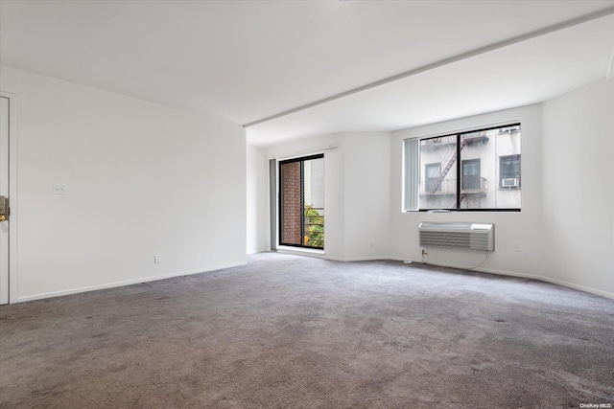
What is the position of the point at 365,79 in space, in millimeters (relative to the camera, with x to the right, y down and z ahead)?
(691, -1497, 3854)

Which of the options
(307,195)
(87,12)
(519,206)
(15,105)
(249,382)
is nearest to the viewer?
(249,382)

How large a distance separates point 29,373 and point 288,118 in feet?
14.6

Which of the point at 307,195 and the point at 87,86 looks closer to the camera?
the point at 87,86

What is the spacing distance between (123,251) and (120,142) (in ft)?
4.79

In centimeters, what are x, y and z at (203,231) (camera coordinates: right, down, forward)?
(-167, 43, 524)

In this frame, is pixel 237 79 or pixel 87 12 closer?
pixel 87 12

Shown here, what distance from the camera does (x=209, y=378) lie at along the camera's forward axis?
6.29 ft

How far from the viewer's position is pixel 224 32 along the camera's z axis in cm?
281

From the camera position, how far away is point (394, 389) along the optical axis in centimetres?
180

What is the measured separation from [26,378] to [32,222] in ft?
7.69

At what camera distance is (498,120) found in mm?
5062

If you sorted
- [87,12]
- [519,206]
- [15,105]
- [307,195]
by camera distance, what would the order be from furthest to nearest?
[307,195] → [519,206] → [15,105] → [87,12]

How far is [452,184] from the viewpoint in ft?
19.0

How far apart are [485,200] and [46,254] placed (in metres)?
6.23

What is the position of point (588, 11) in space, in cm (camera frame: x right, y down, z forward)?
(219, -151, 252)

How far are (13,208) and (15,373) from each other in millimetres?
2270

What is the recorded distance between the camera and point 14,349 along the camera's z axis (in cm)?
234

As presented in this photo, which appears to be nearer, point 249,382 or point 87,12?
point 249,382

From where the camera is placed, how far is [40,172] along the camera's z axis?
368 centimetres

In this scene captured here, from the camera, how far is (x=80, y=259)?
394 cm

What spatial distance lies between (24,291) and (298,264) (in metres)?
3.76

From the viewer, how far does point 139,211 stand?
14.7 feet
